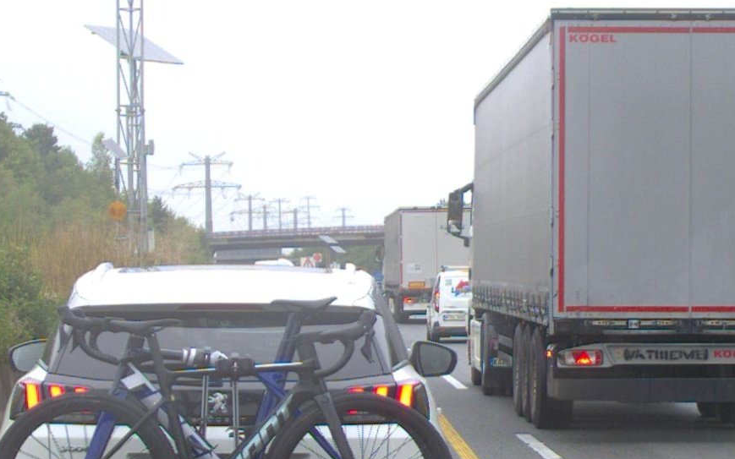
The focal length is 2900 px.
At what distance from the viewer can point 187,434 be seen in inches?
403

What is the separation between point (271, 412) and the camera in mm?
10441

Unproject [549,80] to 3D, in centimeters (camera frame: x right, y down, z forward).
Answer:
(193, -156, 3070)

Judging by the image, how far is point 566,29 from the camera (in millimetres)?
28317

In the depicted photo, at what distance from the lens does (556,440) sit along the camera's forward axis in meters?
26.6

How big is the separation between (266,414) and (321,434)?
0.45m

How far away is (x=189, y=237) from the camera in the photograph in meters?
56.7

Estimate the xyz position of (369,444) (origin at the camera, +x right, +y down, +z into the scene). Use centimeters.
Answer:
(1, 78, 1062)

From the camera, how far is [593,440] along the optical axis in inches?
1053

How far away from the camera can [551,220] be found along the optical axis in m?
30.2

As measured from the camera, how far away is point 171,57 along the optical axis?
6109cm

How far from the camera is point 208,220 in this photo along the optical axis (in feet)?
215

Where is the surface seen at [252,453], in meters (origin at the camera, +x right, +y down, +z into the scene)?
(-0.42, 0.81, 10.52)
